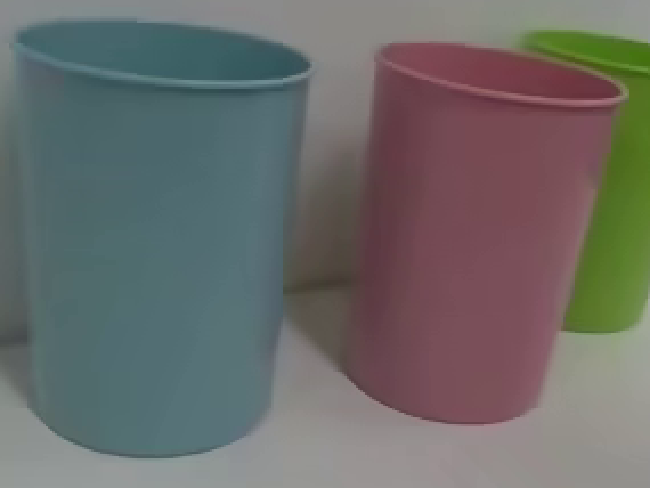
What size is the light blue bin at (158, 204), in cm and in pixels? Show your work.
Actual span ≈ 26.8 cm
Edge pixels: (161, 23), (161, 454)
Span in pixels = 454 − 23 = 431 px
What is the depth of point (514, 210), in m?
0.536
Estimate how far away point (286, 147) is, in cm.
48.7
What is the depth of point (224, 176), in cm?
46.1
